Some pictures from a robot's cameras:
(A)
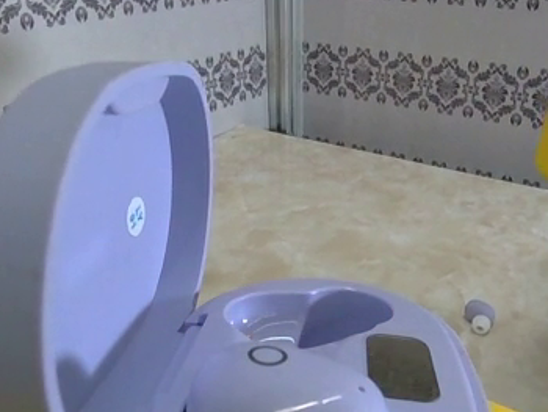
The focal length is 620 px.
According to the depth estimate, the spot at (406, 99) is 31.3 inches from the camera.
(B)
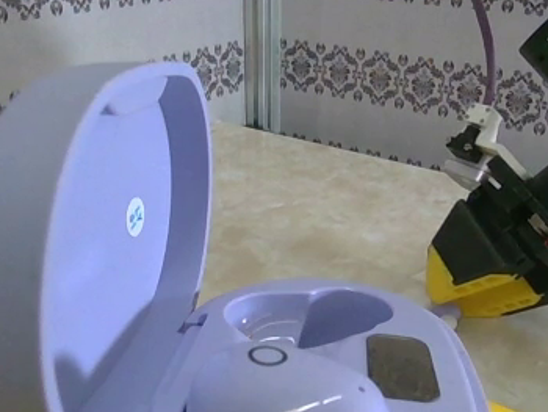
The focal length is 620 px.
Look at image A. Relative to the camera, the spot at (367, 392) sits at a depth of 2.5 inches.
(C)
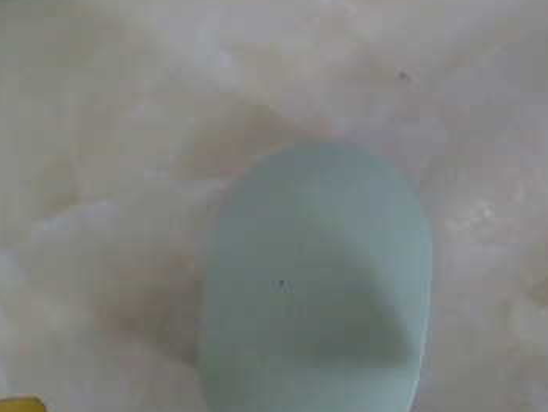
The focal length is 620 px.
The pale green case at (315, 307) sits 4.2 inches from the camera.
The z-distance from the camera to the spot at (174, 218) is 5.5 inches.
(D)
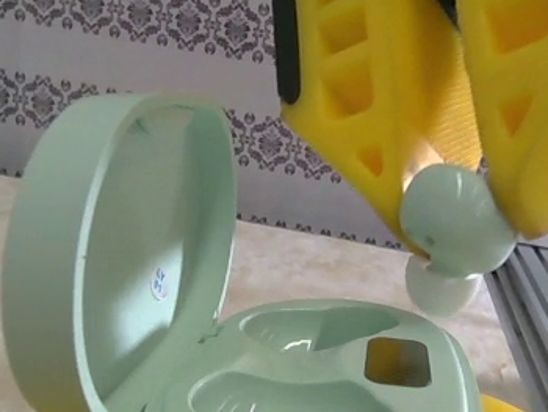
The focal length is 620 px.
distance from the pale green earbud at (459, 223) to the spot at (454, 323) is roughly 20.2 inches
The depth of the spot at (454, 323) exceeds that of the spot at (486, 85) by 18.8 inches.
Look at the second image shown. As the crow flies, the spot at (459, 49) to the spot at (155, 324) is 27.8 inches.
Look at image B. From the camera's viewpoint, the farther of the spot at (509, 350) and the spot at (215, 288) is the spot at (215, 288).
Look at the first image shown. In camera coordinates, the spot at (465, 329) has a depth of 16.4 inches.
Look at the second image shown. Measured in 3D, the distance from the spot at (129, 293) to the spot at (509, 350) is 14.7 inches.
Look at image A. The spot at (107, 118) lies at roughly 3.0 inches from the camera.
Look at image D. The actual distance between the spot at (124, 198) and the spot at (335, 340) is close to 1.5 inches.
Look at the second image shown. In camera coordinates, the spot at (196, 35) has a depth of 30.8 inches.
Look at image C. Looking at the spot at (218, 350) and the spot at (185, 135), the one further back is the spot at (185, 135).
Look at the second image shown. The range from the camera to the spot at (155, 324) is 3.6 inches.
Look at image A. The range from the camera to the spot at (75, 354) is 2.8 inches.
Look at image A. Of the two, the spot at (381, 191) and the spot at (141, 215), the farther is the spot at (381, 191).
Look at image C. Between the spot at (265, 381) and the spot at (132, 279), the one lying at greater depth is the spot at (132, 279).
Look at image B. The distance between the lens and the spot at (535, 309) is 17.6 inches.
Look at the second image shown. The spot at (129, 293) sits 3.5 inches from the camera.
